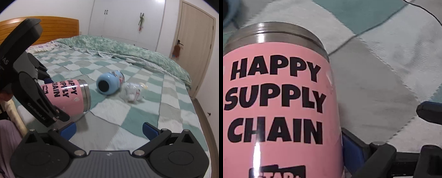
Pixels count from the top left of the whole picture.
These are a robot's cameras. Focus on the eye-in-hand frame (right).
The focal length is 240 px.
Measured in 3D, the distance from the spot at pixel (236, 3) to the pink steel cup at (271, 111) is 209 mm.
Checking the spot at pixel (236, 3) against the pink steel cup at (271, 111), the farther from the camera turns out to be the spot at pixel (236, 3).
The spot at pixel (286, 160) appears at a camera distance of 92 mm.
The spot at pixel (354, 27) sits deeper in the scene than the spot at pixel (301, 64), by 144 mm.
The camera is separated from the spot at pixel (350, 141) by 125 mm.
